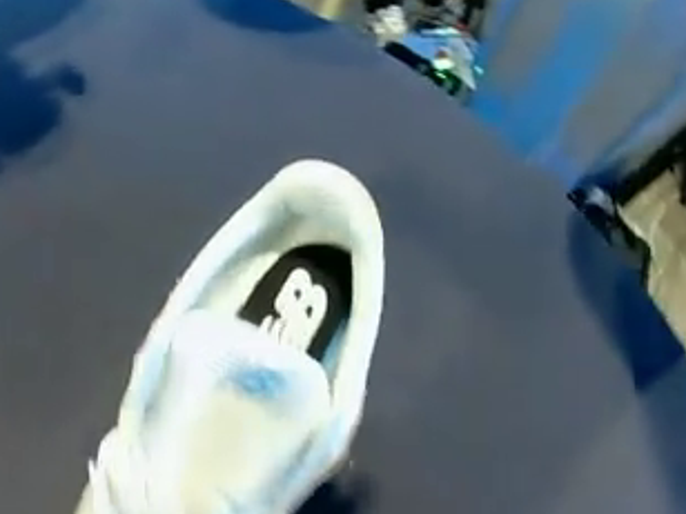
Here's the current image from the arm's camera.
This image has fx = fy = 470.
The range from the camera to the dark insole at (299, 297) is 9.7 inches.
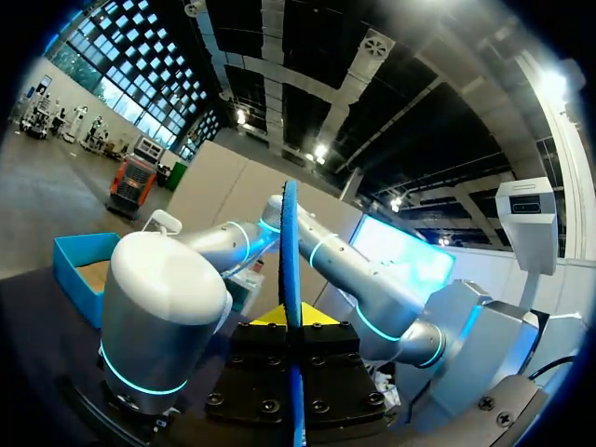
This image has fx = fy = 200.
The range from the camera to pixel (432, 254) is 58.6 inches.
